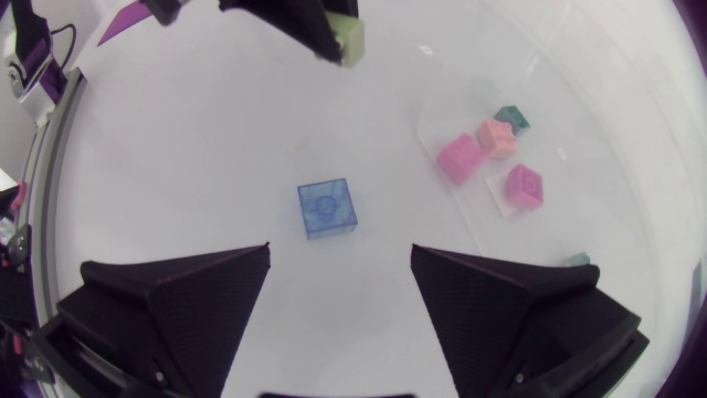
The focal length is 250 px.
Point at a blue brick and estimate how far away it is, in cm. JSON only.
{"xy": [328, 208], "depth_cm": 15.5}
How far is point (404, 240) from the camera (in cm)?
17.1
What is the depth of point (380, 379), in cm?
12.7
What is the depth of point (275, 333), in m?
0.136
